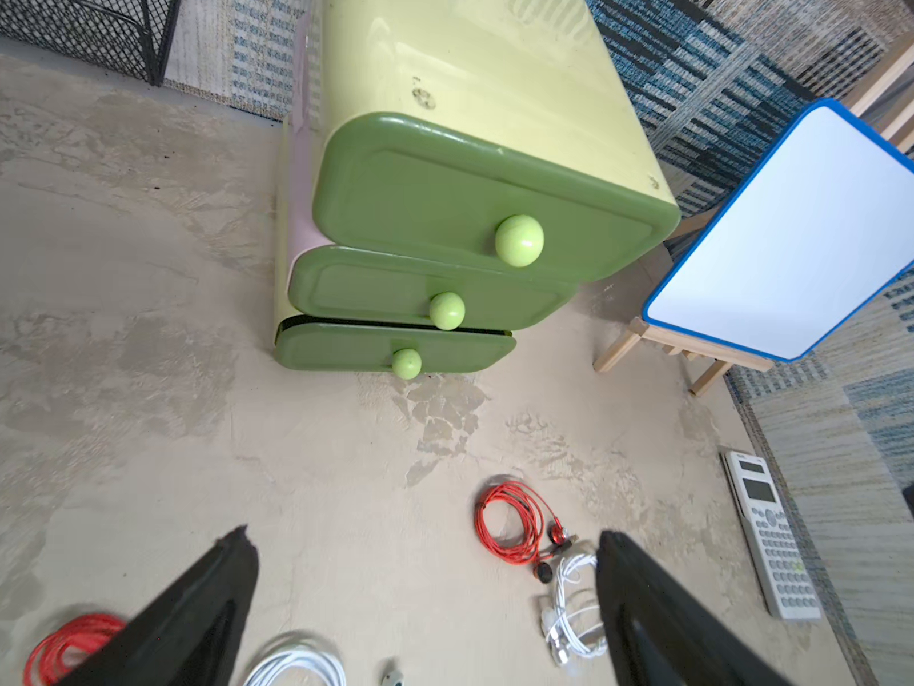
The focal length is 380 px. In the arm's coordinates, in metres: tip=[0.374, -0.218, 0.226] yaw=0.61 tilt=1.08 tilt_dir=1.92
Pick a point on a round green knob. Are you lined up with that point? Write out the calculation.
Round green knob: at (518, 241)
Where the gripper would land if lowered straight down: (295, 571)
Error right in the image: about 0.048 m
Error up in the image: about 0.123 m
Image right, in the arm's axes = (cos(yaw), sin(yaw)) = (cos(0.61), sin(0.61)) = (0.820, 0.573)
Image up, in the arm's axes = (-sin(yaw), cos(yaw)) = (-0.573, 0.820)
Move = error right * image right + error up * image up = 0.048 * (0.820, 0.573) + 0.123 * (-0.573, 0.820) = (-0.031, 0.128) m
New position = tip + move = (0.374, -0.218) + (-0.031, 0.128) = (0.343, -0.090) m
Distance to move = sqrt((-0.031)^2 + 0.128^2) = 0.132 m
Lined up (within 0.02 m)? 0.132 >= 0.02, so no
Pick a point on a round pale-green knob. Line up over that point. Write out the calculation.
Round pale-green knob: at (408, 361)
Where the gripper would land if lowered straight down: (295, 571)
Error right in the image: about 0.051 m
Error up in the image: about 0.131 m
Image right, in the arm's axes = (cos(yaw), sin(yaw)) = (cos(0.61), sin(0.61)) = (0.820, 0.573)
Image up, in the arm's axes = (-sin(yaw), cos(yaw)) = (-0.573, 0.820)
Move = error right * image right + error up * image up = 0.051 * (0.820, 0.573) + 0.131 * (-0.573, 0.820) = (-0.033, 0.137) m
New position = tip + move = (0.374, -0.218) + (-0.033, 0.137) = (0.341, -0.081) m
Distance to move = sqrt((-0.033)^2 + 0.137^2) = 0.141 m
Lined up before the move (within 0.02 m)? 0.141 >= 0.02, so no
